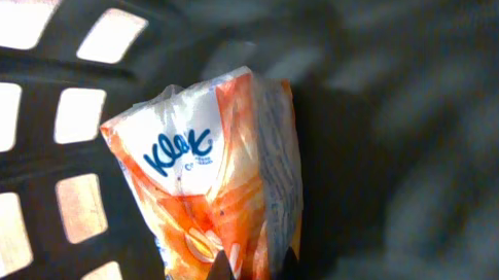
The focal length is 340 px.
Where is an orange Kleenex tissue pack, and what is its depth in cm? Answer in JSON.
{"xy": [203, 142], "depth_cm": 8.3}
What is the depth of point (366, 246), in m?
0.117
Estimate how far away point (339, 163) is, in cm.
11.7
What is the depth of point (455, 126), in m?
0.102
